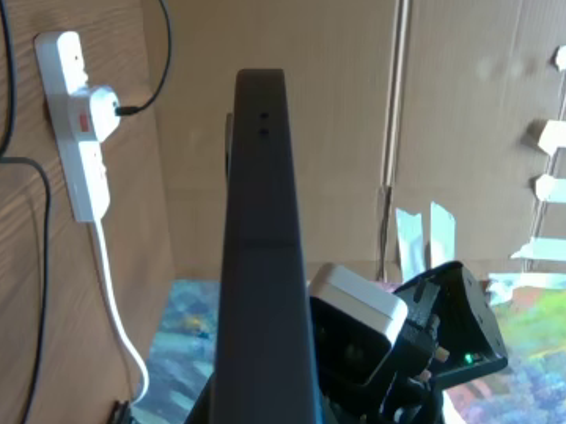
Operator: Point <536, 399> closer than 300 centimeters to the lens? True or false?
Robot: true
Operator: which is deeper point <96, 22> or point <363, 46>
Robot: point <363, 46>
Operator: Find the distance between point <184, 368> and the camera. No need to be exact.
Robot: 120 centimeters
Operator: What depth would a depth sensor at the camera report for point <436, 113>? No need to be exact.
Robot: 93 centimeters
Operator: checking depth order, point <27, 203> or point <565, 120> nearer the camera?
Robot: point <27, 203>
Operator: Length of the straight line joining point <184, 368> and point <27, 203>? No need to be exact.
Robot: 83 centimeters
